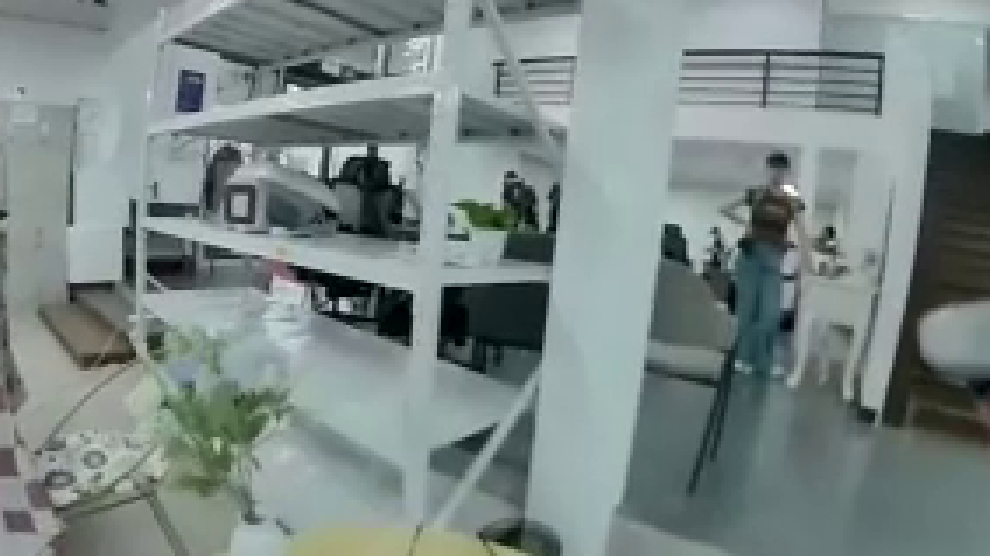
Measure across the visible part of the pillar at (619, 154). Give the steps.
True size ≈ 28.7 cm
Endpoints: (569, 150), (670, 160)
Size in the image = √((670 - 569)² + (160 - 150)²) = 101 px
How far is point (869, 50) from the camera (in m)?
6.287
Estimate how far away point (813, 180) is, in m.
6.373
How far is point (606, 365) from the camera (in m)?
1.454
